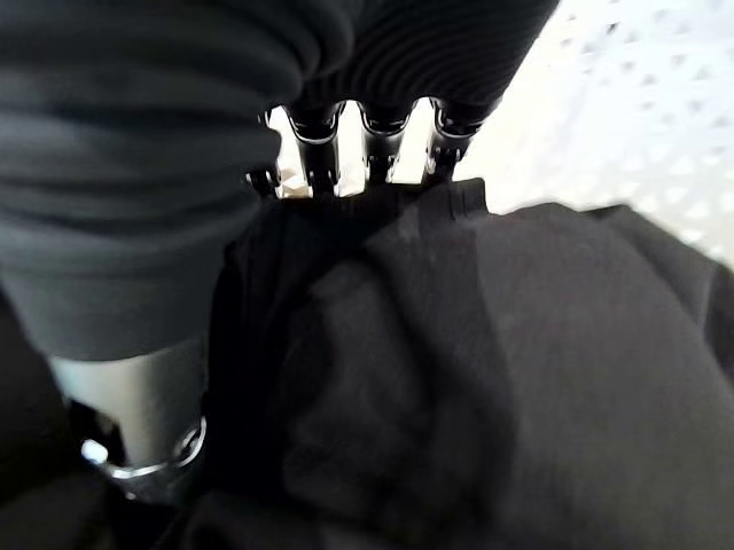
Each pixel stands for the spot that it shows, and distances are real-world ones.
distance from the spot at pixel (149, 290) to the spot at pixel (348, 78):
5.8 centimetres
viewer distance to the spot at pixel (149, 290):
6.3 centimetres
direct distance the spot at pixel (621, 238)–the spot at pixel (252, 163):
10.5 centimetres
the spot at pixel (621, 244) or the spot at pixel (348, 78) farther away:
The spot at pixel (621, 244)
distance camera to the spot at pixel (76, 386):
7.6 centimetres
